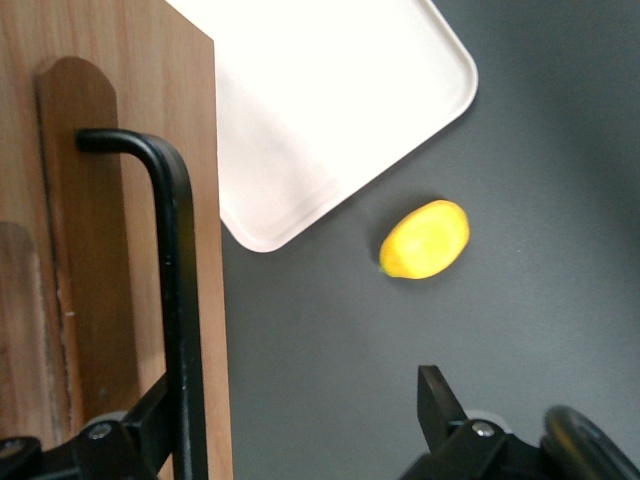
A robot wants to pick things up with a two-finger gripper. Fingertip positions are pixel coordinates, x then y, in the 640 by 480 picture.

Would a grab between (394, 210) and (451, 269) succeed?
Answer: Yes

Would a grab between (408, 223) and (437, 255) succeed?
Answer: No

